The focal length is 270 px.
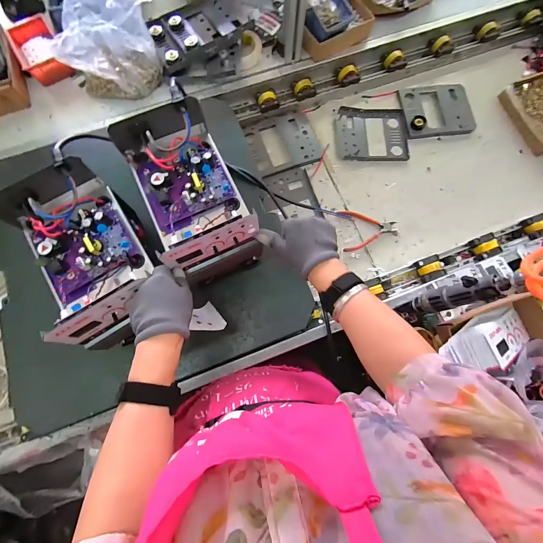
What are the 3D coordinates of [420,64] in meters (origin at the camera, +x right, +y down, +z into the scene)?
(0.407, -0.567, 0.750)

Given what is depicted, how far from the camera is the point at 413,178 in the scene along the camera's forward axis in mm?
718

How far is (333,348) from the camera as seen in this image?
1.772ft

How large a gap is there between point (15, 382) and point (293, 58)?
928mm

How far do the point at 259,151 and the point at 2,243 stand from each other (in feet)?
1.955

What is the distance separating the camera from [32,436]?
513 mm

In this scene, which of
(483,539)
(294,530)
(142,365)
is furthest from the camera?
(142,365)

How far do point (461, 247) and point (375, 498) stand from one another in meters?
0.632

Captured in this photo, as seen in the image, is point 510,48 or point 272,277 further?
point 510,48

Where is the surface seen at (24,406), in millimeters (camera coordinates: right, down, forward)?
(-465, 254, 515)

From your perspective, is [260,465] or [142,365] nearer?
[260,465]

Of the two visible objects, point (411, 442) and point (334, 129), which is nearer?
point (411, 442)

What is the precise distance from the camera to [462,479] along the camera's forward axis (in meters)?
0.212

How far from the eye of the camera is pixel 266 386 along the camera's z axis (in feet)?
1.276

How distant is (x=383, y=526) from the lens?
0.560 ft

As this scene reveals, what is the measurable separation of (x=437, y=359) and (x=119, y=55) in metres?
0.794

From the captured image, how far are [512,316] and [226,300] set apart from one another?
0.562m

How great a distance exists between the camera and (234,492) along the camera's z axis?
19.3 cm

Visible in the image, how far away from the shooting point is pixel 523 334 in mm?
529

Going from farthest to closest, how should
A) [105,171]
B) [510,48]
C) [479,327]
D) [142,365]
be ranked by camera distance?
[510,48]
[105,171]
[479,327]
[142,365]

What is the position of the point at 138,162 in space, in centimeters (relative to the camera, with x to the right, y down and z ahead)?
(-23.7, -19.6, 49.0)

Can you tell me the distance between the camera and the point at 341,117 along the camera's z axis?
74.5 cm

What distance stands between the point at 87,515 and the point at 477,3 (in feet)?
4.265
